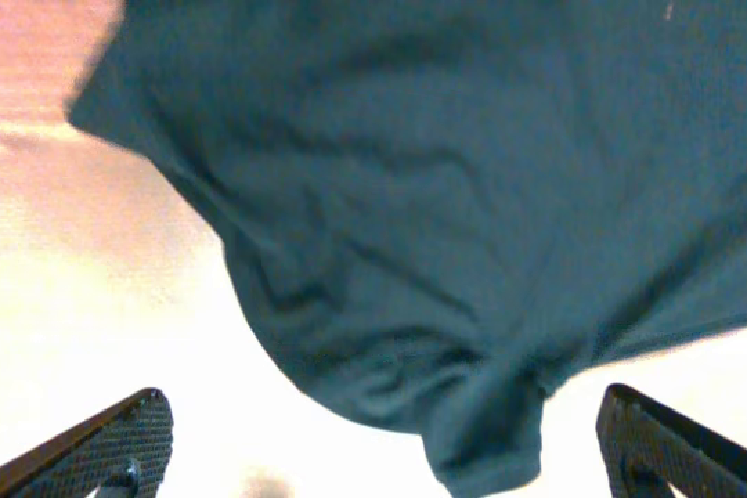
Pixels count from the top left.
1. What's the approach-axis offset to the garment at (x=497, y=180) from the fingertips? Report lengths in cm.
Approximately 20 centimeters.
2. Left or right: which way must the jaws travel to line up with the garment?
I'm going with right.
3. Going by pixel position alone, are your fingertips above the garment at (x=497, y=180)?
No.
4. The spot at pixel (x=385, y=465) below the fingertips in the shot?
Yes.
